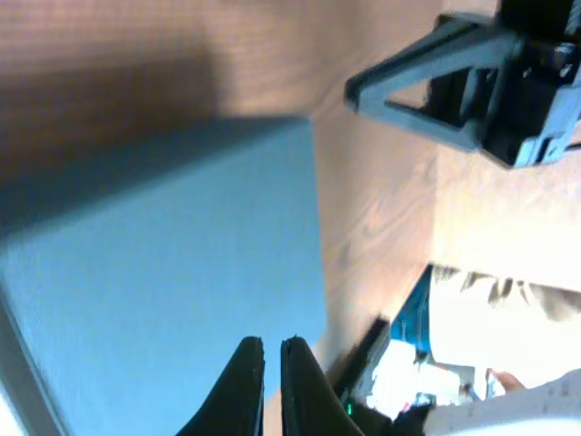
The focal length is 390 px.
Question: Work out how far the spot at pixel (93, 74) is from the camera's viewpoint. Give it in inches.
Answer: 8.8 inches

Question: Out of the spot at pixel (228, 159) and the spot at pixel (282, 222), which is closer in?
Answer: The spot at pixel (228, 159)

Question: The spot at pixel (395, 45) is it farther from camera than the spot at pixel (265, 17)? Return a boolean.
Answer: True

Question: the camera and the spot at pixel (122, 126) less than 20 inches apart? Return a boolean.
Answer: True

